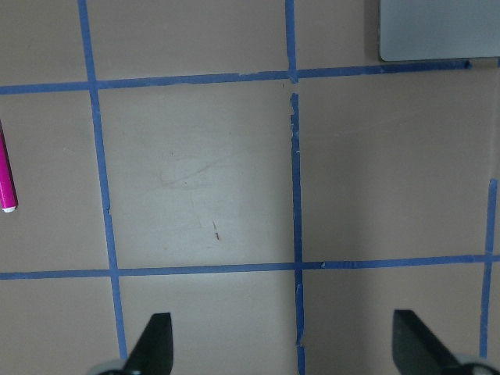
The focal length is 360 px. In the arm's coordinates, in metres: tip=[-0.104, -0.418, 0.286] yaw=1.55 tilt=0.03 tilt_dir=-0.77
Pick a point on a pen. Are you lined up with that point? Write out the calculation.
Pen: pixel (6, 176)
Where the gripper would land: (268, 202)
Error right in the image ≈ -0.326 m
Error up in the image ≈ 0.040 m
Image right, in the arm's axes = (cos(yaw), sin(yaw)) = (cos(1.55), sin(1.55)) = (0.021, 1.000)
Image up, in the arm's axes = (-sin(yaw), cos(yaw)) = (-1.000, 0.021)
Move = error right * image right + error up * image up = -0.326 * (0.021, 1.000) + 0.040 * (-1.000, 0.021) = (-0.047, -0.325) m
New position = tip + move = (-0.104, -0.418) + (-0.047, -0.325) = (-0.151, -0.743) m
Distance to move = sqrt((-0.047)^2 + (-0.325)^2) = 0.328 m
Lined up (within 0.02 m)? 0.328 >= 0.02, so no
